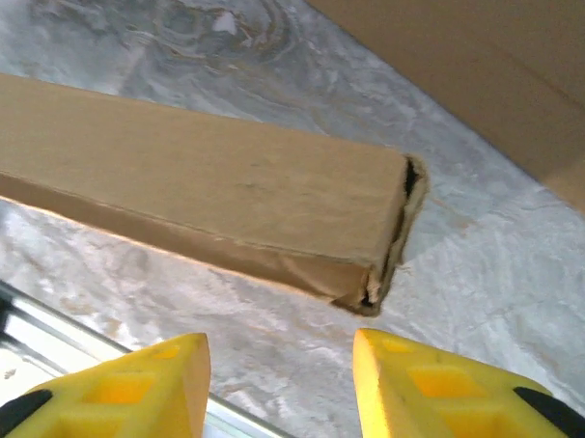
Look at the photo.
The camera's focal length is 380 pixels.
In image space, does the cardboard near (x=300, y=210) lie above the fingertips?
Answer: Yes.
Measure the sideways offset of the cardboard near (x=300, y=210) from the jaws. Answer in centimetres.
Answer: Lining my fingers up with the cardboard near (x=300, y=210) takes a sideways move of 0.6 centimeters right.
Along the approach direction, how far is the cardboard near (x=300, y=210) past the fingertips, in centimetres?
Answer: Measured along the approach axis, the fingertips are short of the cardboard near (x=300, y=210) by 3.2 centimeters.
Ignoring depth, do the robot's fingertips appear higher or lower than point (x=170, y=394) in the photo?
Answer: In the photo, the robot's fingertips appear higher than point (x=170, y=394).
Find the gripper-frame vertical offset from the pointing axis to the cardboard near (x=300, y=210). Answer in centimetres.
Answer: Measured in the wrist cam image, the cardboard near (x=300, y=210)'s vertical distance from the end effector's aim line is 2.3 centimeters up.
